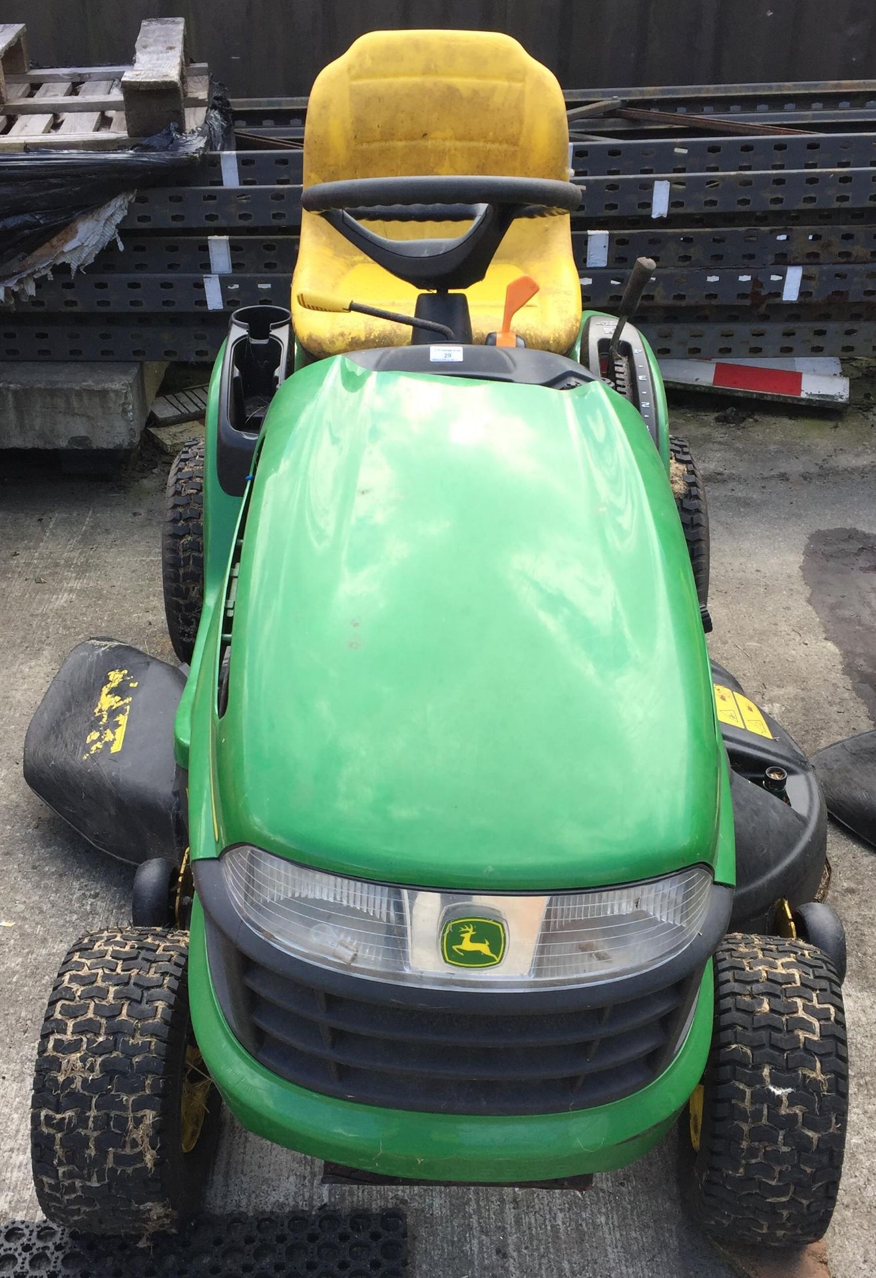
Tell me how long the black front bumper is, end to end. Report lengths in metres. Roughly is fine. Number only.
Answer:
0.5
What's your best estimate of how long the clear headlight lens is, in metres? Roughly is fine. Number only.
Answer:
0.5
Work out how far the clear headlight lens is from the camera's viewpoint. Report lengths in metres. Roughly is fine. Number only.
Answer:
1.7
Would the green mower hood go between two walls 0.2 meters apart? Write 1 for yes and 0 for no.
Answer:
0
